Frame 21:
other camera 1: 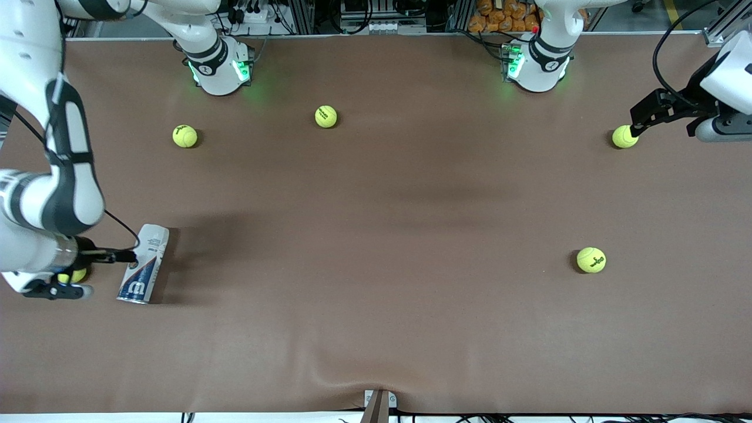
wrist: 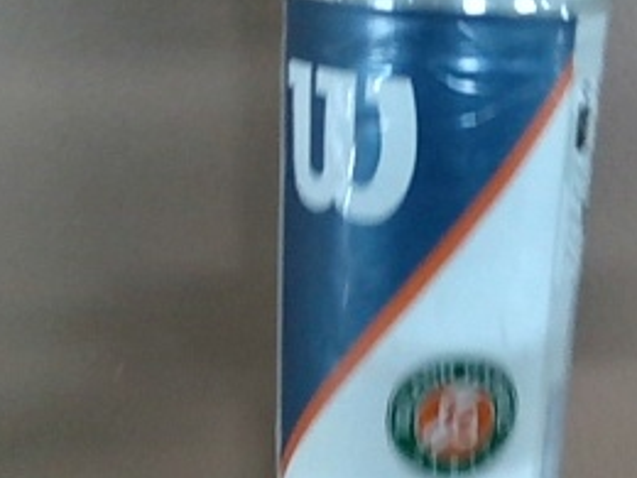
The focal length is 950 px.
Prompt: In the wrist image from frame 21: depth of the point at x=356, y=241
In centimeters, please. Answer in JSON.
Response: {"value_cm": 20.5}

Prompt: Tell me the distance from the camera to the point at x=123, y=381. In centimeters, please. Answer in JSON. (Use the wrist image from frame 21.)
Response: {"value_cm": 29.7}

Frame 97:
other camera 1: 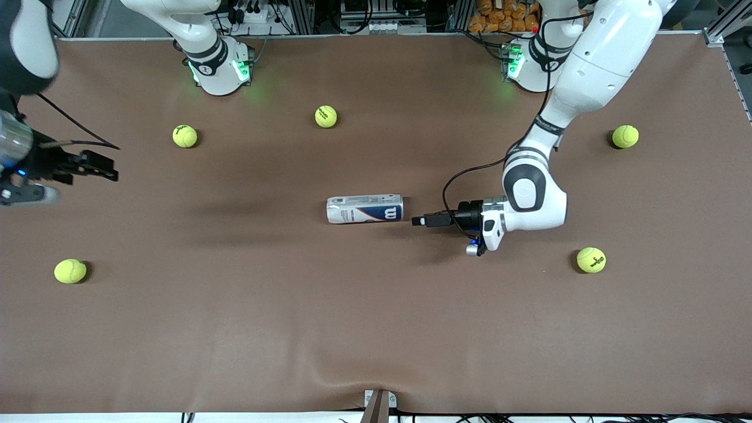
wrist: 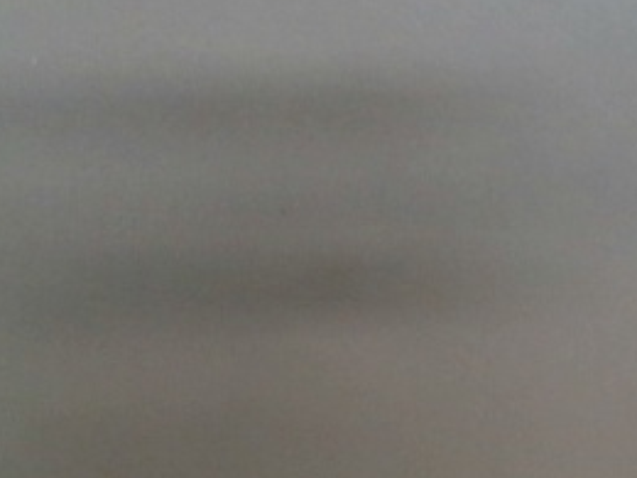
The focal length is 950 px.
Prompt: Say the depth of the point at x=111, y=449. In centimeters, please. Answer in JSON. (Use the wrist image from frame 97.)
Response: {"value_cm": 59.2}

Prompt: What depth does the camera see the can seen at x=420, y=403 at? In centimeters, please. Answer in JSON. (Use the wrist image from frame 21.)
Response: {"value_cm": 21.2}

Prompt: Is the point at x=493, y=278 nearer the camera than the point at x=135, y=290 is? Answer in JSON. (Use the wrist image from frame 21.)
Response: {"value": true}

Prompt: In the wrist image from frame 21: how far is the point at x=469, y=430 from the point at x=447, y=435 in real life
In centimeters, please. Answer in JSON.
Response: {"value_cm": 0.5}

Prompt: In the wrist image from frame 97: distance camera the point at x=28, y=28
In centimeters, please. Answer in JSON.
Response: {"value_cm": 52.8}

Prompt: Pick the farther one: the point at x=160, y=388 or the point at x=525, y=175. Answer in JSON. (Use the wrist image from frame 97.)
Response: {"value": "point at x=160, y=388"}

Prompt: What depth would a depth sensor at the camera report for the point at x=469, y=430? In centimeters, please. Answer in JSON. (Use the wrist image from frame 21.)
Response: {"value_cm": 21.4}

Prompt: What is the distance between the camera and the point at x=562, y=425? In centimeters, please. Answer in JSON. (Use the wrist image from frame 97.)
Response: {"value_cm": 53.6}

